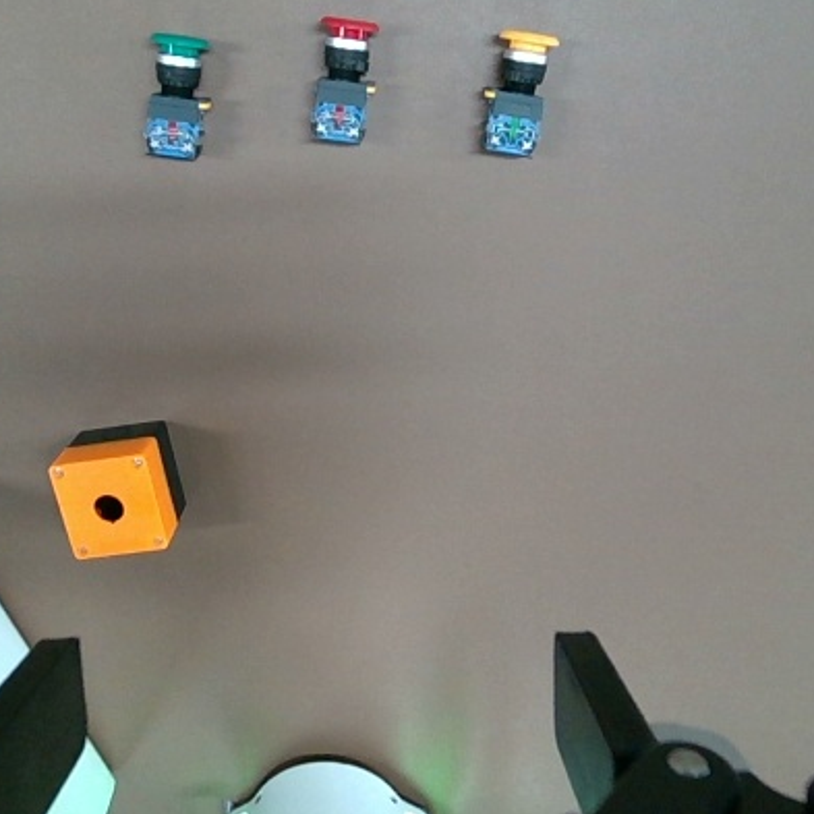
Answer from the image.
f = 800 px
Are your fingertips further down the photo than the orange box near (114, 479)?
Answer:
Yes.
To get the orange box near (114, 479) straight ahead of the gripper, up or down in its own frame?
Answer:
Shift down.
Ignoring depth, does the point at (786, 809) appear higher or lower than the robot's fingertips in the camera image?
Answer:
The point at (786, 809) is lower in the camera image.
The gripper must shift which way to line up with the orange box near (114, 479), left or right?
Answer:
It's left for the orange box near (114, 479).
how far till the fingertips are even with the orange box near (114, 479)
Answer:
Still 0.402 meters.
